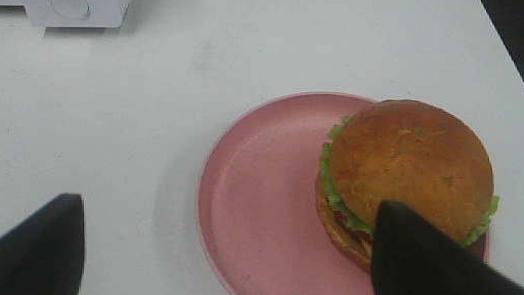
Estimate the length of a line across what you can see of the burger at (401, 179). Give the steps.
True size ~ 11.7 cm
Edge pixels: (317, 198), (489, 160)
Size in the image = sqrt((489 - 317)**2 + (198 - 160)**2) = 176 px
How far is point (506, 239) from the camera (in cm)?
38.1
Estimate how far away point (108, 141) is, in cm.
44.6
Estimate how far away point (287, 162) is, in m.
0.420
